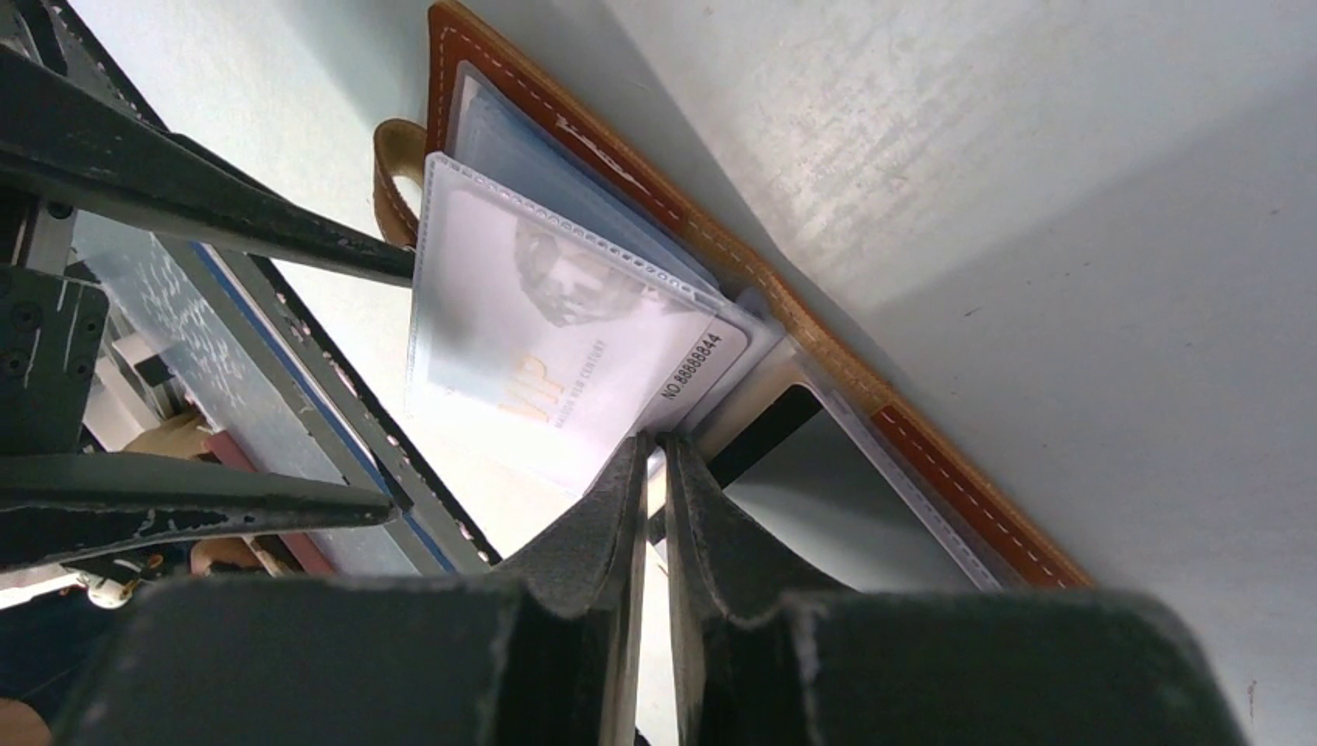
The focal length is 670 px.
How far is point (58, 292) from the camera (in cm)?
14.4
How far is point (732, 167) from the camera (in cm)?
10.4
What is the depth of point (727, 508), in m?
0.100
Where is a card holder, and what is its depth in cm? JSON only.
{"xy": [468, 42], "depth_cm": 11.2}
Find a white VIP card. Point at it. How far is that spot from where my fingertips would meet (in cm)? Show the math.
Where the fingertips would meet: at (657, 449), depth ~ 14.9 cm
White VIP card: at (559, 327), depth ~ 12.4 cm
Forward = object depth - fingertip depth = 12.4 - 14.9 = -2.5 cm
Right of the fingertips ~ -1.8 cm
Down from the fingertips ~ -2.5 cm
Total distance = sqrt(forward**2 + right**2 + down**2) = sqrt((-2.5)**2 + (-1.8)**2 + (-2.5)**2) = 4.0 cm
